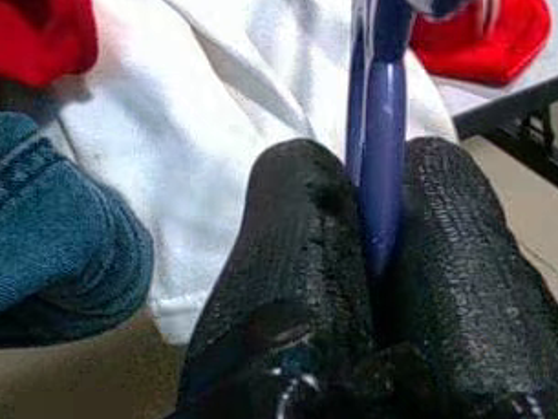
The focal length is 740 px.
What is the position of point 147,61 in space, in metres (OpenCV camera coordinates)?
(-0.043, -0.048, 0.237)

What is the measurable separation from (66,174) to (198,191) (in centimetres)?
4.6

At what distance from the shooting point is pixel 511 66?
0.342 metres

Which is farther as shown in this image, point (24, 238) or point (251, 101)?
point (251, 101)

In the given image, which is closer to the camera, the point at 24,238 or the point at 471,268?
the point at 471,268

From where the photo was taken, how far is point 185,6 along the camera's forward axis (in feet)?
0.814

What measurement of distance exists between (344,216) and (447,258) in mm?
12

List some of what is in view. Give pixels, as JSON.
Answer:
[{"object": "hanger", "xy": [375, 39]}]

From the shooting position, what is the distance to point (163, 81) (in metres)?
0.237

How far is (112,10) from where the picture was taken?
0.793ft

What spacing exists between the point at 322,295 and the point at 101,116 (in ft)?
0.612

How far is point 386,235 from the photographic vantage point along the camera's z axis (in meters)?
0.078

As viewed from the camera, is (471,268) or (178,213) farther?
(178,213)

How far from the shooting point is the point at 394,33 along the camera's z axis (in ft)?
0.258

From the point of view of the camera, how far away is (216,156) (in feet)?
0.767

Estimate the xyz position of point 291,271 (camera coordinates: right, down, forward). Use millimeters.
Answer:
(1, 5, 66)

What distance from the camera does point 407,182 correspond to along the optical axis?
0.081 meters

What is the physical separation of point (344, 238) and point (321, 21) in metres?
0.224
